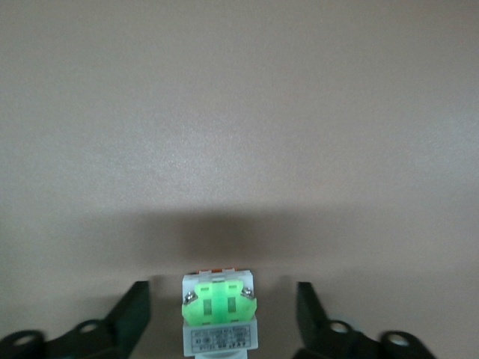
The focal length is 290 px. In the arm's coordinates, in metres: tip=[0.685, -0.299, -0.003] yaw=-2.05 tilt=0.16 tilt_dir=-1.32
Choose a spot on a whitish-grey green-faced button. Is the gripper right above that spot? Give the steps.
Whitish-grey green-faced button: at (220, 315)
Spot straight below the gripper: (223, 292)
Gap right in the image ≈ -0.003 m
Gap up in the image ≈ -0.006 m
Image right, in the arm's axes = (cos(yaw), sin(yaw)) = (cos(-2.05), sin(-2.05)) = (-0.461, -0.887)
Image up, in the arm's axes = (-sin(yaw), cos(yaw)) = (0.887, -0.461)
Move = gap right * image right + gap up * image up = -0.003 * (-0.461, -0.887) + (-0.006) * (0.887, -0.461) = (-0.004, 0.005) m
Target = tip + move = (0.685, -0.299) + (-0.004, 0.005) = (0.681, -0.294) m
Distance to move = sqrt((-0.004)^2 + 0.005^2) = 0.006 m
Lined up (within 0.02 m)? 0.006 < 0.02, so yes
